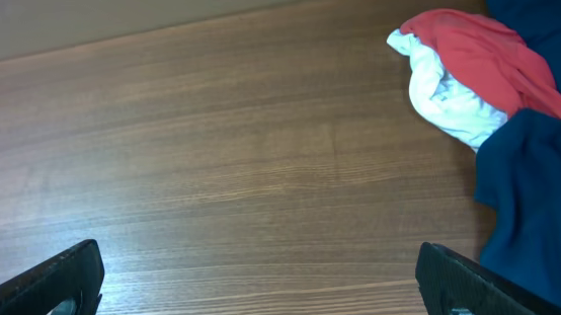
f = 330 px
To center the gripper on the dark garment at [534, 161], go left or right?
Right
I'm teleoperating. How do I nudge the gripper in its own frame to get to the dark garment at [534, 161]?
Right: 0.310 m, down: 0.112 m, forward: 0.263 m
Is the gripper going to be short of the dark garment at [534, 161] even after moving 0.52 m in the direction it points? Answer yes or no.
No
